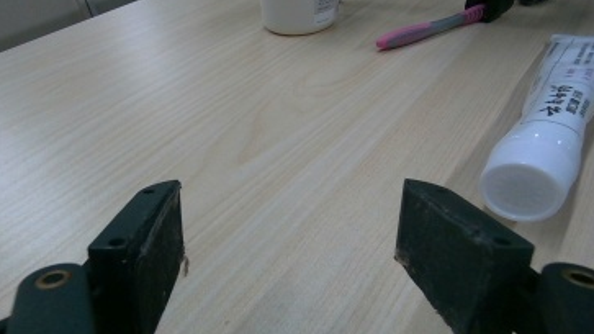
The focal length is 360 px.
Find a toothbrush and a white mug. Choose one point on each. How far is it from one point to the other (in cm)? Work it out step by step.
Toothbrush: pixel (403, 36), depth ≈ 27.2 cm
White mug: pixel (298, 0), depth ≈ 29.1 cm
Offset in the image plane ≈ 8.7 cm
Depth offset = 29.1 - 27.2 = 1.9 cm
Straight-line distance = √(offset in the image plane² + depth offset²) = √(8.7² + 1.9²) = 8.9 cm
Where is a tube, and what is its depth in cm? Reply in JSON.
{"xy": [532, 166], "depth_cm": 12.2}
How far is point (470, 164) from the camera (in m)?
0.173
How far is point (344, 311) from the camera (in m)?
0.125
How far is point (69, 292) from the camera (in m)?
0.060
